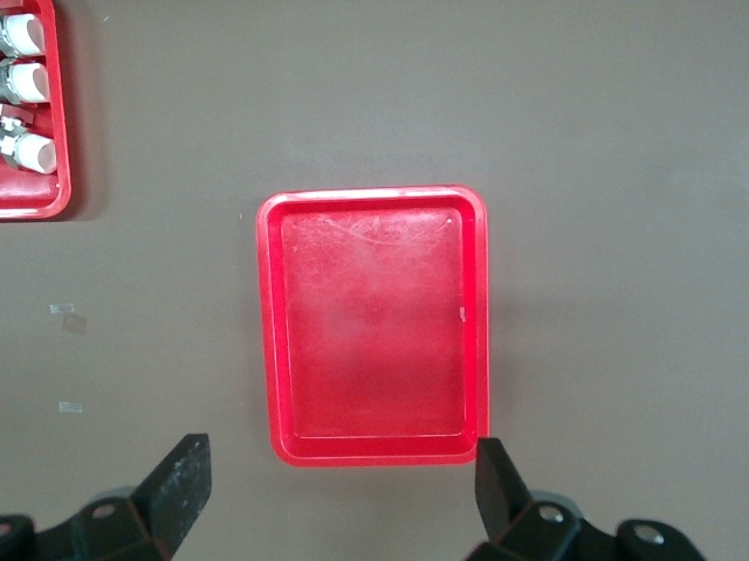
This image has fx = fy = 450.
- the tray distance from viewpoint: 55.9 cm
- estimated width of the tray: 26.8 cm
